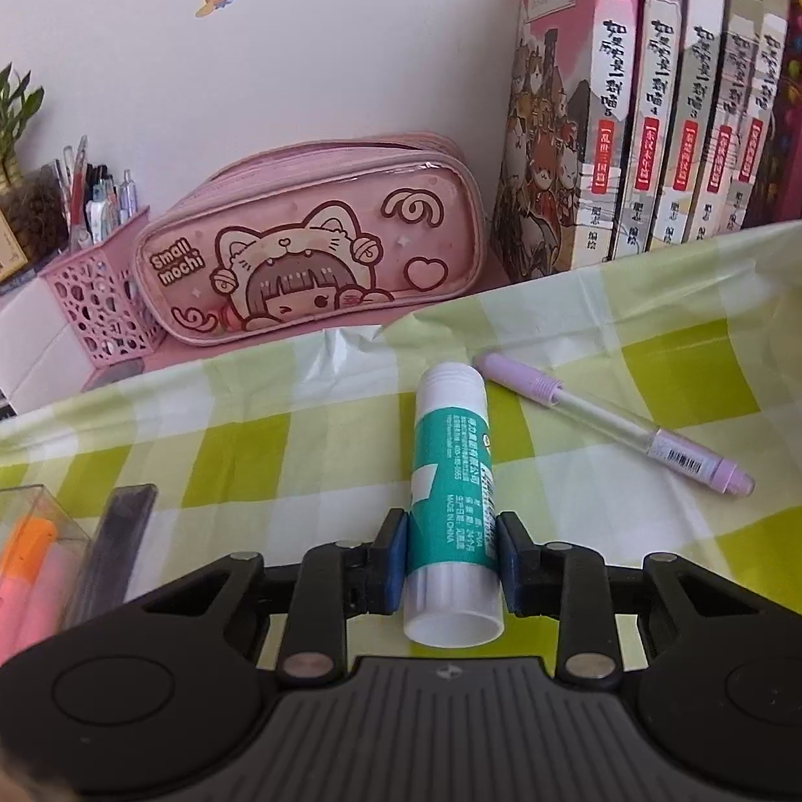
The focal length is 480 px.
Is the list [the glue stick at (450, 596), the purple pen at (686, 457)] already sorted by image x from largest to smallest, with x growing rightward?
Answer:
No
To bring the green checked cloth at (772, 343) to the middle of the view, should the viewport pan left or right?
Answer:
Right
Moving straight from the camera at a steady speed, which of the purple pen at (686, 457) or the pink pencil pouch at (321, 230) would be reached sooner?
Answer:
The purple pen
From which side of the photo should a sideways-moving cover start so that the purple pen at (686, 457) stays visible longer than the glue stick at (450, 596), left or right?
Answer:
Left
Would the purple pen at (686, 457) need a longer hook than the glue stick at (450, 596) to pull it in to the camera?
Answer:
Yes
